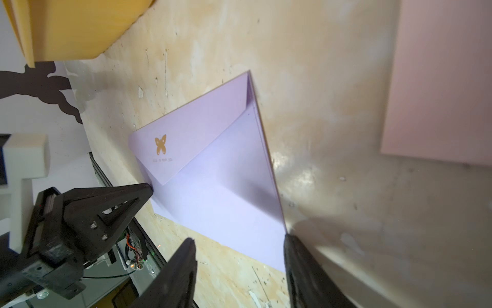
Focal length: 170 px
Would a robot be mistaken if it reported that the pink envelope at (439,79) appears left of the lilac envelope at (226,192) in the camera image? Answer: yes
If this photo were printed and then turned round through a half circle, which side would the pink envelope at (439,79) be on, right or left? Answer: left
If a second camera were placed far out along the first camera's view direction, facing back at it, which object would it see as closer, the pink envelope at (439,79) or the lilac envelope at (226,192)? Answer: the lilac envelope
